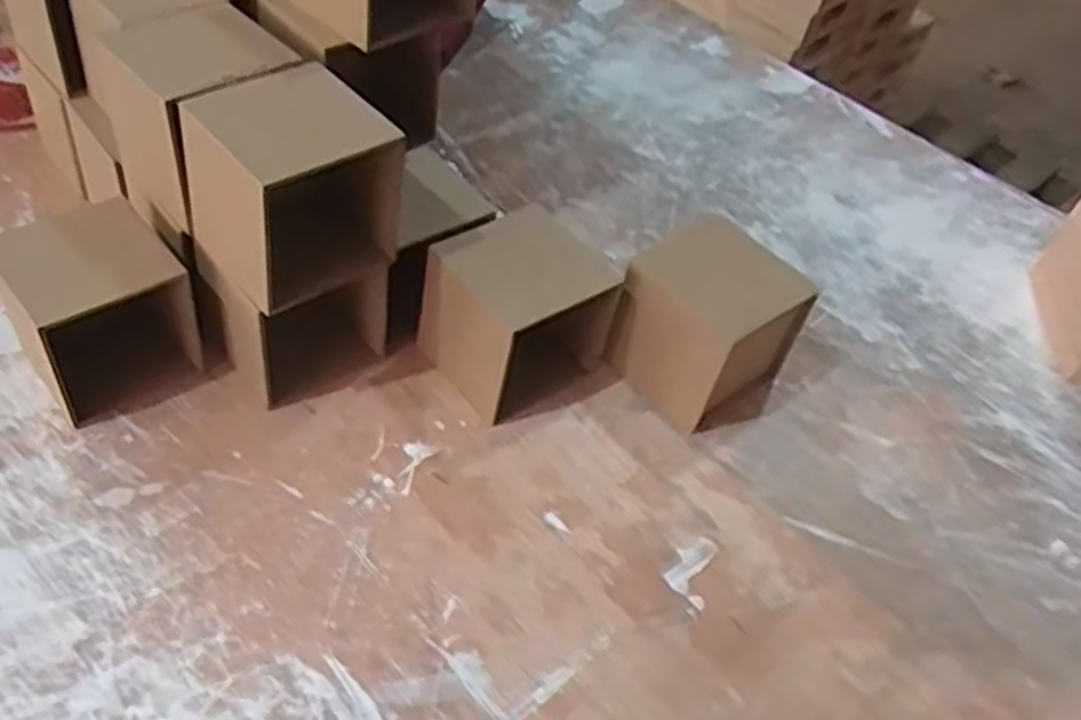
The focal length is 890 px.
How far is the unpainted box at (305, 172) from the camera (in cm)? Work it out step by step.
Opposite edges: (289, 68), (289, 306)
Real size: about 16.9 cm
Size in the image = 306 - 68 = 238 px
Distance = focal length * real size / size in the image = 890 * 16.9 / 238 = 63.2 cm
